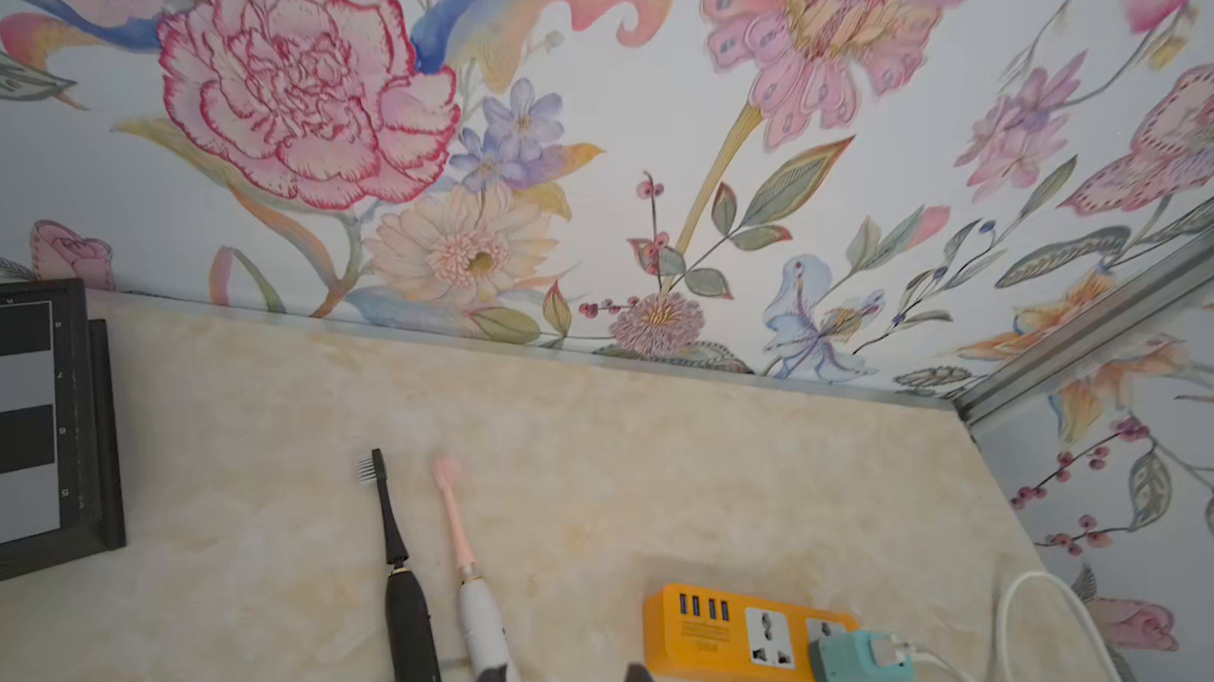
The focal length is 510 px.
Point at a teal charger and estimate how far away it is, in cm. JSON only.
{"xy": [857, 659], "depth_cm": 30.8}
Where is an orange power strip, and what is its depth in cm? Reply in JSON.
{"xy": [717, 637], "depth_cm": 33.1}
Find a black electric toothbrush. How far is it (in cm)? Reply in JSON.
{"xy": [410, 634], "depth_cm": 28.4}
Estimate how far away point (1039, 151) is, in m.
0.382
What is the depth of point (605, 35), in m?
0.284
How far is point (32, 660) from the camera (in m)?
0.246
